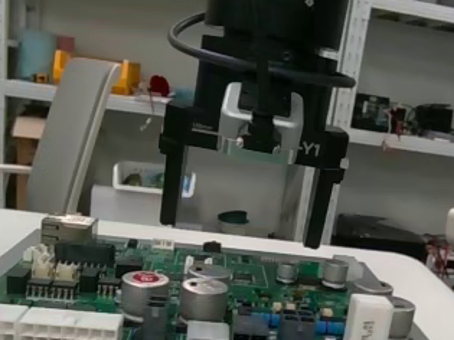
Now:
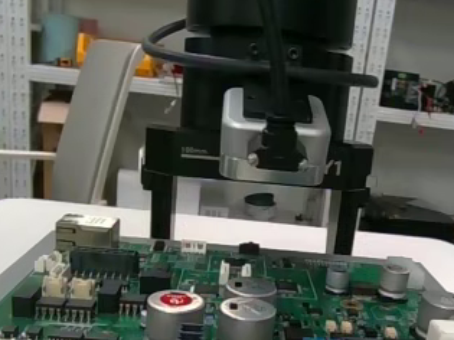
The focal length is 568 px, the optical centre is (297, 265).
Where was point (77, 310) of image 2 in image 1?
[61, 288]
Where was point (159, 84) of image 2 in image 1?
[135, 102]
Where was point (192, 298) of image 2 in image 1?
[159, 277]
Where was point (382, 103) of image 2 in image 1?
[353, 124]
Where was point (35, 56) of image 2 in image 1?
[11, 72]
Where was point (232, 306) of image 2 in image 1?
[192, 283]
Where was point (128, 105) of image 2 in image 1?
[105, 122]
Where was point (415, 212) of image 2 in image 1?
[385, 231]
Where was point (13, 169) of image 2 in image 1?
out of view
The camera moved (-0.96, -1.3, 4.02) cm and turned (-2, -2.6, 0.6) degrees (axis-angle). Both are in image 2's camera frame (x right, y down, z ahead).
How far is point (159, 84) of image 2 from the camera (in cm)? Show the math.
Match in image 1: (135, 102)
Lens distortion: small
With the camera's turn undone = (135, 102) rotated by (2, 2.6, -0.6) degrees = (159, 84)
Shift in x = 159 - 159 = 0 px, too small to triangulate
Depth ≈ 237.8 cm
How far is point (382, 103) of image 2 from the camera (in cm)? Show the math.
Match in image 1: (353, 124)
Lens distortion: small
With the camera's turn undone = (353, 124) rotated by (2, 2.6, -0.6) degrees = (378, 101)
Shift in x = 378 - 382 = -4 px, too small to triangulate
Depth ≈ 254.0 cm
